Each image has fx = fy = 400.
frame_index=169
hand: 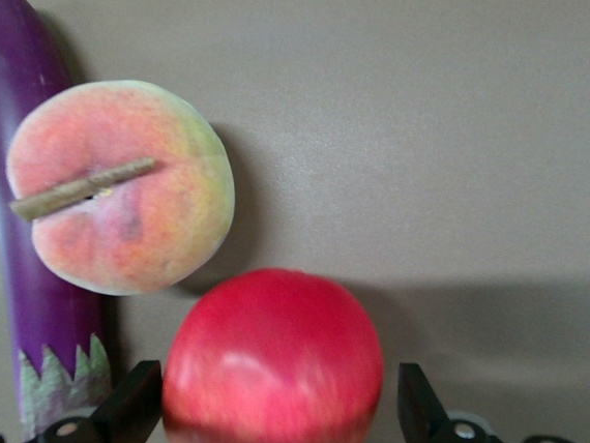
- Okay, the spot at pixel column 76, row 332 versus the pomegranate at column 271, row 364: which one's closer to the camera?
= pomegranate at column 271, row 364
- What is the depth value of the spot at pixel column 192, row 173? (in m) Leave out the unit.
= 0.137
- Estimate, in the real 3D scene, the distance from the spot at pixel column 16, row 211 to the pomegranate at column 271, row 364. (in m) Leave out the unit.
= 0.097
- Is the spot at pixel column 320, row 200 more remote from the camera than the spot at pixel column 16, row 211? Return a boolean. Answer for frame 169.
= True
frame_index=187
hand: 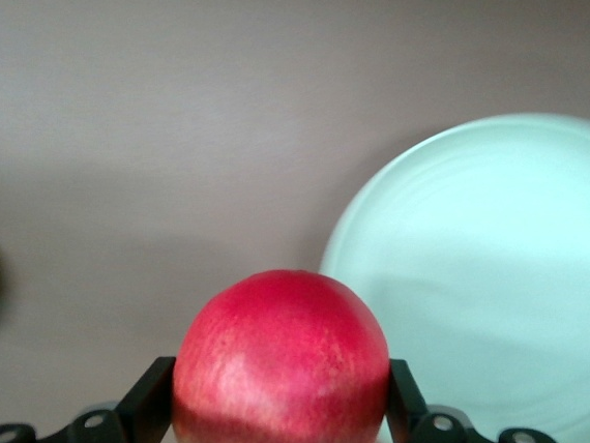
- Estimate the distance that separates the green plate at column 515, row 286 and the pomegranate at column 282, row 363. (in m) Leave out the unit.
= 0.200
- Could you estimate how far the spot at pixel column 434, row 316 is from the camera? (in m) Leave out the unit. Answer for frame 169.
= 0.170
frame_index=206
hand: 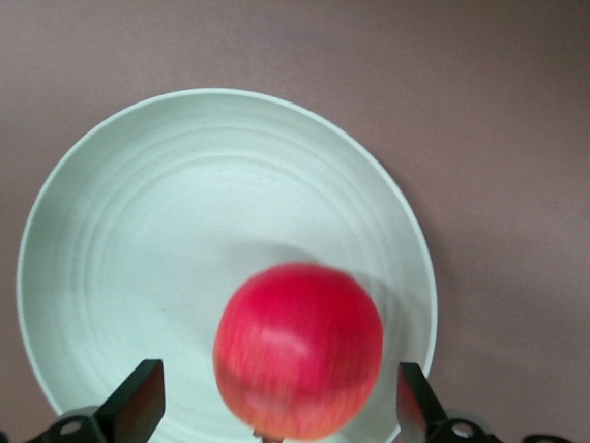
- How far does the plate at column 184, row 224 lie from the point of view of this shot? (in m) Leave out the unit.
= 0.234
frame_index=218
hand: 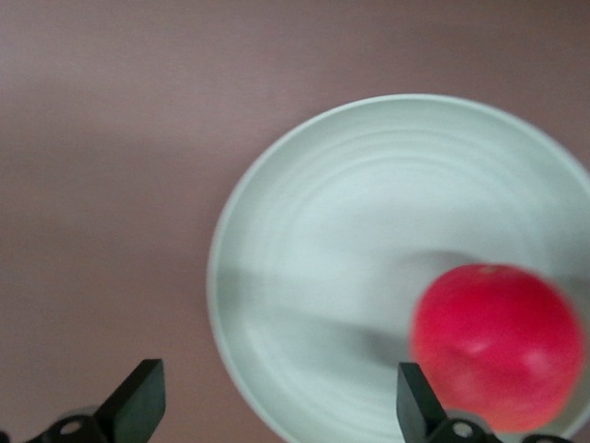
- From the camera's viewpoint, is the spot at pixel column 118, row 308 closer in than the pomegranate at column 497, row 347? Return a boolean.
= False
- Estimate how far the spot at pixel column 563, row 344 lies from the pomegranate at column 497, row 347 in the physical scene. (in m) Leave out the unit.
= 0.027
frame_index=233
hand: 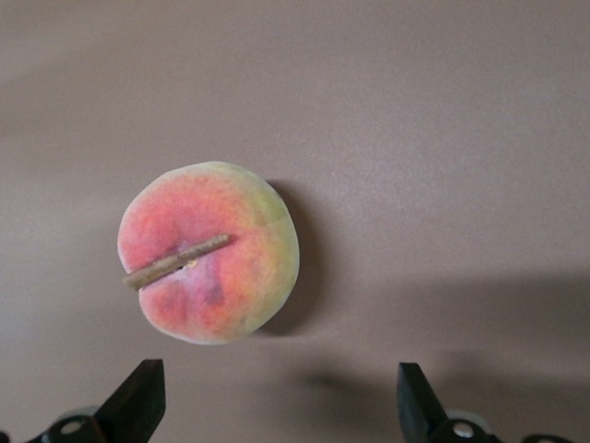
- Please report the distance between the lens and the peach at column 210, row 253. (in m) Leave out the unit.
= 0.159
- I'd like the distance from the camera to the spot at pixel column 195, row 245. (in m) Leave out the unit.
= 0.157
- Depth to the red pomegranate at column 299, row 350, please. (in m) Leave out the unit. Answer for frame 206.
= 0.158
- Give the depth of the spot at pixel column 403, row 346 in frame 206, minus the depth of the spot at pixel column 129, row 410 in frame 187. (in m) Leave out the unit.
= 0.093
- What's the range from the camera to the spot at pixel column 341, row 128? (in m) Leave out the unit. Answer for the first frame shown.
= 0.183
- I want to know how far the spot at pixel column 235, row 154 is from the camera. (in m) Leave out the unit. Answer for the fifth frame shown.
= 0.229
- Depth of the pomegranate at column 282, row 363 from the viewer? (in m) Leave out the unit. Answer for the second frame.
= 0.122
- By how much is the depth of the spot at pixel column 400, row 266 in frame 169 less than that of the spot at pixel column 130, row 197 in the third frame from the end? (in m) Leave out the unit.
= 0.061
